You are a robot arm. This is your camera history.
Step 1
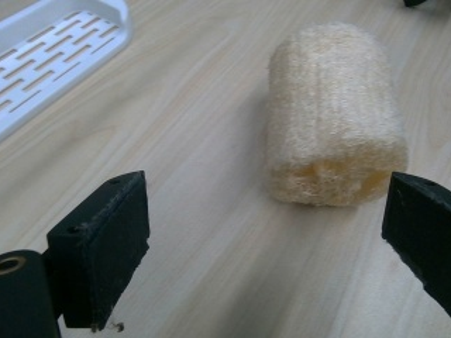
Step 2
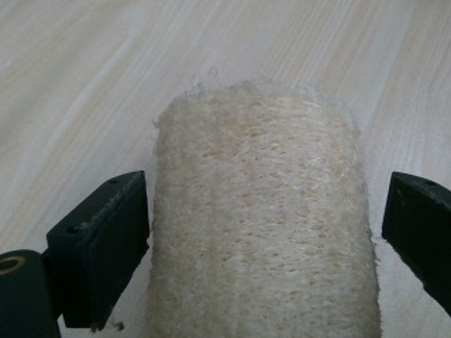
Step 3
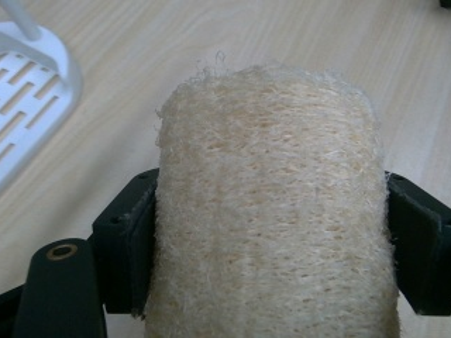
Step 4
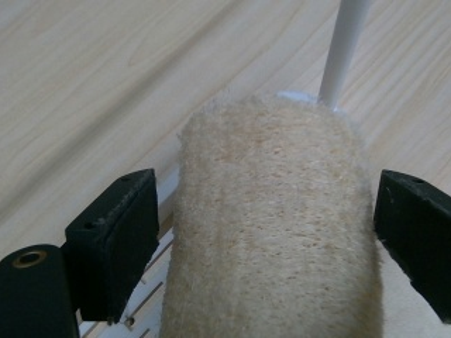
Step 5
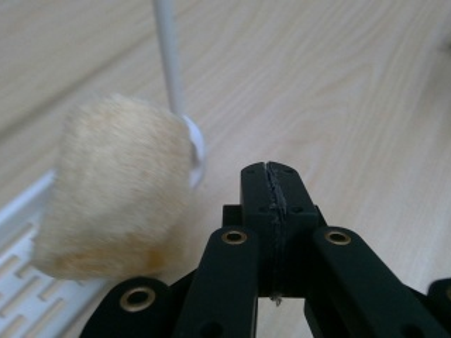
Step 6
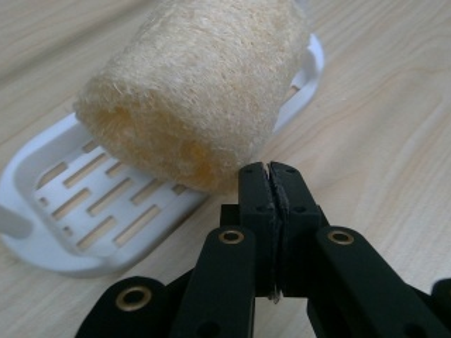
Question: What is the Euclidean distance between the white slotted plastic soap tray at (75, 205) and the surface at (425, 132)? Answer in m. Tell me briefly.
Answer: roughly 0.173m

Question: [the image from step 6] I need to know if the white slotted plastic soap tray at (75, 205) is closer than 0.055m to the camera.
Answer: Nope

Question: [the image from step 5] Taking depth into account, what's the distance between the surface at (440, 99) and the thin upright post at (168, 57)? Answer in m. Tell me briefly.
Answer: Close to 0.230m.

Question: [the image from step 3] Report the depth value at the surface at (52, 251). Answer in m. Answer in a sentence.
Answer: I'd estimate 0.067m.

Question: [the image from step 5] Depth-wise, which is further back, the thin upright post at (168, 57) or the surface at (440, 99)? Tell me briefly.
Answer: Farther: the surface at (440, 99)

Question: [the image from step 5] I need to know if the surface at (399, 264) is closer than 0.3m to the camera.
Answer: Yep

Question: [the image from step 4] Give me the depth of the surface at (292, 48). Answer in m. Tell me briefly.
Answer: Around 0.167m.

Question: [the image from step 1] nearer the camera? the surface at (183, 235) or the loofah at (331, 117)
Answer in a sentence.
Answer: I'd say the loofah at (331, 117).

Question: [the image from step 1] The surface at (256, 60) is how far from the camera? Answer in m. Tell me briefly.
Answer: Roughly 0.216m.

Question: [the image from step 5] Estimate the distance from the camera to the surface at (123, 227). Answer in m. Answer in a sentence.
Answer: It's about 0.132m away.

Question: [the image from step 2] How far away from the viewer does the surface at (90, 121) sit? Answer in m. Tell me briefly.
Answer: 0.139m or so.

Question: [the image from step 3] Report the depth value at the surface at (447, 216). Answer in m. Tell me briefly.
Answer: Depth: 0.065m.

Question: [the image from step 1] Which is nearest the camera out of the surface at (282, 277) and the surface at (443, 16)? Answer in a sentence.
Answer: That's the surface at (282, 277).

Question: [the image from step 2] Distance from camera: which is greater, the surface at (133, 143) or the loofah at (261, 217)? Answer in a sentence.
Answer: The surface at (133, 143) is further.

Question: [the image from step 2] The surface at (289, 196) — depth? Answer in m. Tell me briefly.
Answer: Depth: 0.068m.

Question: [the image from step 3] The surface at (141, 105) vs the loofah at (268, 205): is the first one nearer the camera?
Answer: Nope

